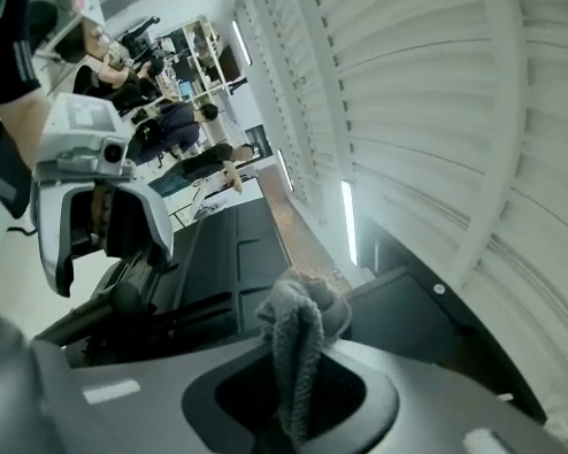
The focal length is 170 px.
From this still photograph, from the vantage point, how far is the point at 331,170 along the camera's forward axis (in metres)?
2.909

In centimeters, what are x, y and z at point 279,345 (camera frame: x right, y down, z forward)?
(-0.3, 5.9, 7.5)

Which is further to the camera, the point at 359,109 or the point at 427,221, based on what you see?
the point at 359,109

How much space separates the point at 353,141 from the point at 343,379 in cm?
233.8

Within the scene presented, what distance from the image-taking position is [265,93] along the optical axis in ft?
13.249

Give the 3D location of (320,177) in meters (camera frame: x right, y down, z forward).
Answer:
(0.756, -1.058, 3.617)

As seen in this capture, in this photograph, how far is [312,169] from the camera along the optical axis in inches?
148.62

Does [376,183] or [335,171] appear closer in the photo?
[376,183]

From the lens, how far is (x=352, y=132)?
1888mm

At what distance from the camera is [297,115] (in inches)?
125.48

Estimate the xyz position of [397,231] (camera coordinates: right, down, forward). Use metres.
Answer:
(1.252, 0.030, 1.714)

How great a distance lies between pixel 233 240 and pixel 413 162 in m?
1.528

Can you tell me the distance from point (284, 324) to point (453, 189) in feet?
4.803

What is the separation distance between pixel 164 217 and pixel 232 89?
17.859ft

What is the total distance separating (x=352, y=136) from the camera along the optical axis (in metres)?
1.921

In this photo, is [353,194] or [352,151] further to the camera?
[352,151]

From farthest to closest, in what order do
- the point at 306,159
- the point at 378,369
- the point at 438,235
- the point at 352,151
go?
1. the point at 306,159
2. the point at 352,151
3. the point at 438,235
4. the point at 378,369

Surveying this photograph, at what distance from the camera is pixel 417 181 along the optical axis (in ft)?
4.009

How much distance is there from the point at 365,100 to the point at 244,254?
6.195 feet

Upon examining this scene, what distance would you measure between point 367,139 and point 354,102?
0.420m

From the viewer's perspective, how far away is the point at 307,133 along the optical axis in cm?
333.9

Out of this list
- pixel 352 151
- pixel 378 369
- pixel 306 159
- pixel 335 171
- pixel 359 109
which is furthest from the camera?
pixel 306 159

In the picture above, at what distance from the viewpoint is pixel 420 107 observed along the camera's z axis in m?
0.912
